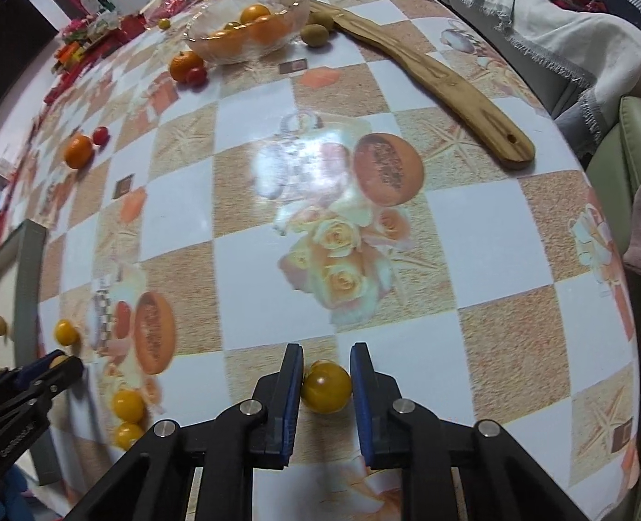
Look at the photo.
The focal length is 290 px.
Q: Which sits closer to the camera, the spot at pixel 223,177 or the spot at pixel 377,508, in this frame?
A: spot at pixel 377,508
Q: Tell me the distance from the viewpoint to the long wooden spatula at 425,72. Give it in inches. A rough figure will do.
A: 6
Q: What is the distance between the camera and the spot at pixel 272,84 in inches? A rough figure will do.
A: 8
